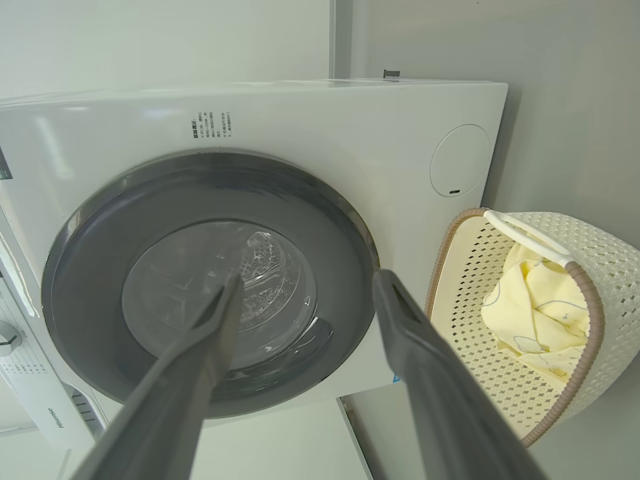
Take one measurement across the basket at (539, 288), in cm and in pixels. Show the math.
Actual size ≈ 23.1 cm
Edge pixels: (478, 209), (611, 382)
Size in the image = √((611 - 478)² + (382 - 209)²) = 218 px
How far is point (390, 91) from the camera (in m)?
0.427
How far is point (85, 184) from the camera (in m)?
0.385
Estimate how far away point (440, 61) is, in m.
0.659
